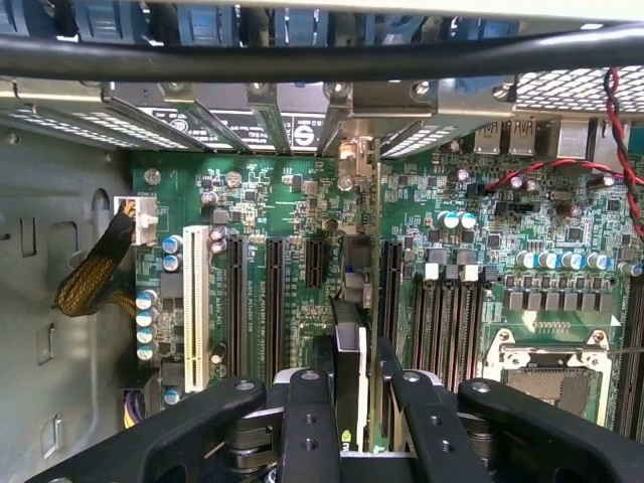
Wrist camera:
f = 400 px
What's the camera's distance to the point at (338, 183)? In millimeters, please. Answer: ~206 mm
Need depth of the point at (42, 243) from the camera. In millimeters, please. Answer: ~148 mm
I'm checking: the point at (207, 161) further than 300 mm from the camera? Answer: no
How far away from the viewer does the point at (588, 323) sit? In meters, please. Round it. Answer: ~0.22 m
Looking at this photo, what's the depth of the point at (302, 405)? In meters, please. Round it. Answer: ~0.09 m
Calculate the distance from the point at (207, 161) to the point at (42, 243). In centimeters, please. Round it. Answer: ~9 cm
